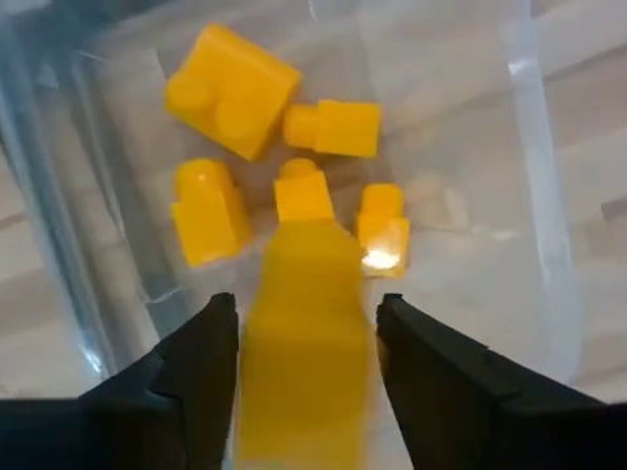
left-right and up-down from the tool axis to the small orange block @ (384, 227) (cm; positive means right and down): 6, 3
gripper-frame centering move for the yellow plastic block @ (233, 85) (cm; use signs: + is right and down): -3, -6
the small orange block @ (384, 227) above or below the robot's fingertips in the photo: above
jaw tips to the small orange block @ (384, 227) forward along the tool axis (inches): 6
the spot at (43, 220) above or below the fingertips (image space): above
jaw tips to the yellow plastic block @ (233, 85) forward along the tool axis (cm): 16
